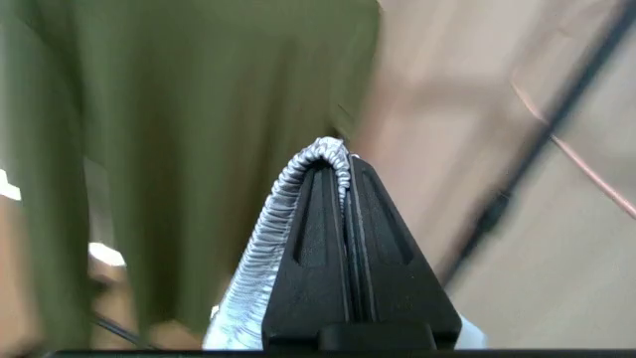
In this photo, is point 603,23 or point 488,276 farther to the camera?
point 488,276

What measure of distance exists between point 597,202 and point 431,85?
0.35m

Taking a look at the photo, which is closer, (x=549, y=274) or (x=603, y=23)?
(x=603, y=23)

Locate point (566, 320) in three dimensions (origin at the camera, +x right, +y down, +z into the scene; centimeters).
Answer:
(52.2, 29.0, 66.7)

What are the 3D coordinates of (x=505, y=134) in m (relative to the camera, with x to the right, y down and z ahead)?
(0.312, -0.077, 0.530)

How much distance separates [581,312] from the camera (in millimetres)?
650

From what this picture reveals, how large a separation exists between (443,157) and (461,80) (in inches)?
5.32

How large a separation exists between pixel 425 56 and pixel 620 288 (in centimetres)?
58.0

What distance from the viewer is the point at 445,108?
0.53 m

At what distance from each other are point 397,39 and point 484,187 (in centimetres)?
30.3

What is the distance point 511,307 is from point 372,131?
0.49 metres

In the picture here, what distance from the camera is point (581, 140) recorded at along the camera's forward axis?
1.676 ft

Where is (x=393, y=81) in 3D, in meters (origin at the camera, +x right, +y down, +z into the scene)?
(0.126, -0.165, 0.531)

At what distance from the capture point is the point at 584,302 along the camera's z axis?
25.14 inches

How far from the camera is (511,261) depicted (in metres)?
0.63

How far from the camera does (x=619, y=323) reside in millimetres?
643

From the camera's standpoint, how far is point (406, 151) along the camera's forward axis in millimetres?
584

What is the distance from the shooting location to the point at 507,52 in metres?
0.47

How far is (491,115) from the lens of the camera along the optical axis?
0.52 metres

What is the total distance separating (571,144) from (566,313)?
376 mm
